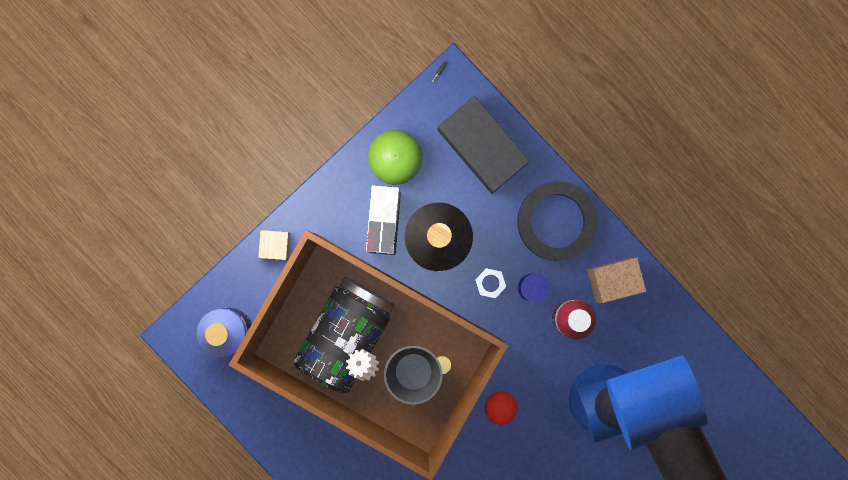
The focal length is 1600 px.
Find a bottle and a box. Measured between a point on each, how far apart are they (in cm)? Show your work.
Bottle: pixel (222, 331), depth ≈ 212.4 cm
Box: pixel (383, 220), depth ≈ 211.2 cm
Offset in the image plane ≈ 26.0 cm
Depth offset = 212.4 - 211.2 = 1.2 cm
Distance = sqrt(offset in the image plane^2 + depth offset^2) = sqrt(26.0^2 + 1.2^2) = 26.0 cm
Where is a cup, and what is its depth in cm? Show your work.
Location: (413, 375)
Opposite edges: (384, 375), (441, 375)
Size in the image = 441 - 384 = 57 px
True size ≈ 7.9 cm
Distance from the camera = focal length * true size / size in the image = 1600 * 7.9 / 57 = 221.8 cm
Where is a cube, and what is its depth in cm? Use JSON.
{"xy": [274, 245], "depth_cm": 223.8}
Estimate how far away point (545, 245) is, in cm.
225.3
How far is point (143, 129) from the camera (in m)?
2.890
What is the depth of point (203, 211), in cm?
288.7
